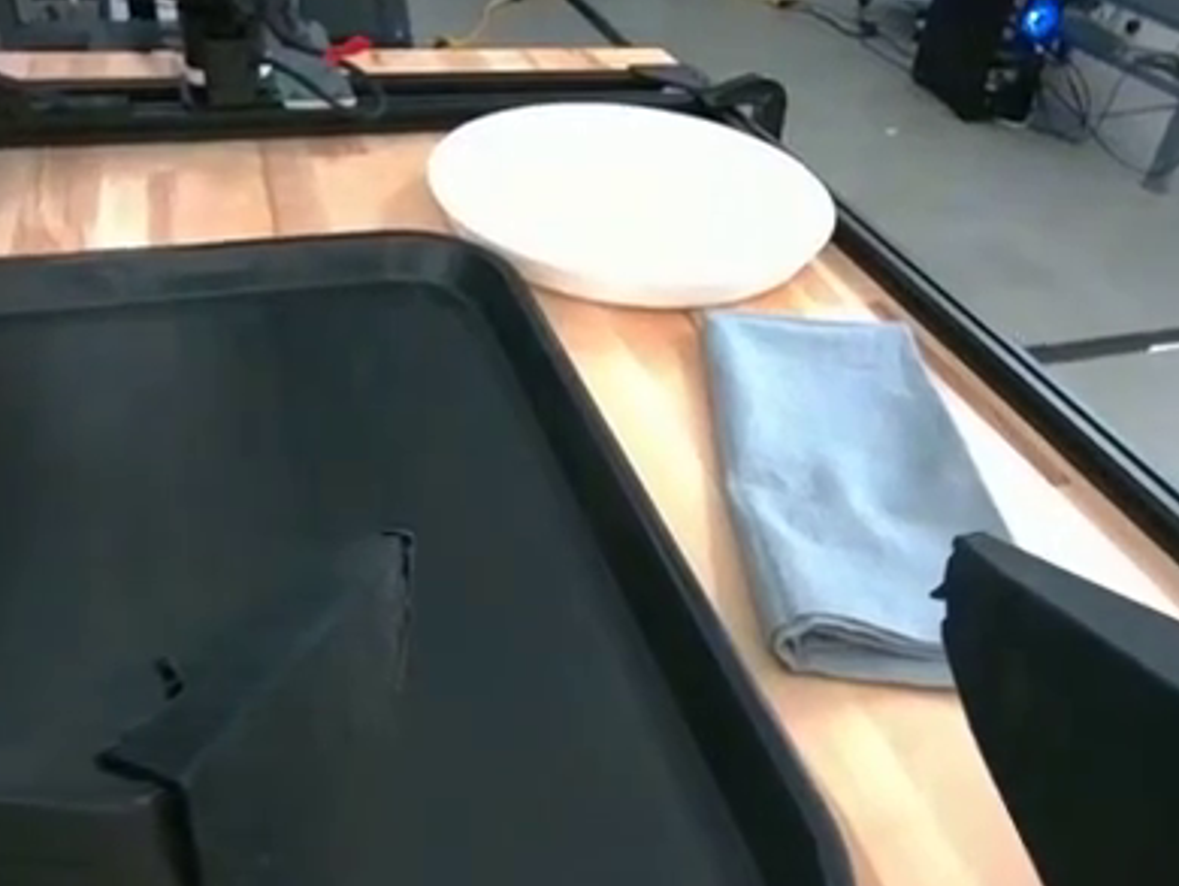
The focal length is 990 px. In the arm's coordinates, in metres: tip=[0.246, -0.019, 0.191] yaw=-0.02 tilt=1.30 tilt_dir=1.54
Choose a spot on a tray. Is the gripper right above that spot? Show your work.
Tray: at (1, 452)
Where the gripper would land: below the image
Offset right in the image ≈ -0.256 m
Offset up in the image ≈ 0.244 m
Image right, in the arm's axes = (cos(yaw), sin(yaw)) = (cos(-0.02), sin(-0.02)) = (1.000, -0.020)
Image up, in the arm's axes = (-sin(yaw), cos(yaw)) = (0.020, 1.000)
Move = offset right × image right + offset up × image up = -0.256 × (1.000, -0.020) + 0.244 × (0.020, 1.000) = (-0.251, 0.249) m
New position = tip + move = (0.246, -0.019) + (-0.251, 0.249) = (-0.005, 0.230) m
Length of the move = √((-0.251)² + 0.249²) = 0.354 m
Lined up (within 0.02 m)? 0.354 ≥ 0.02, so no
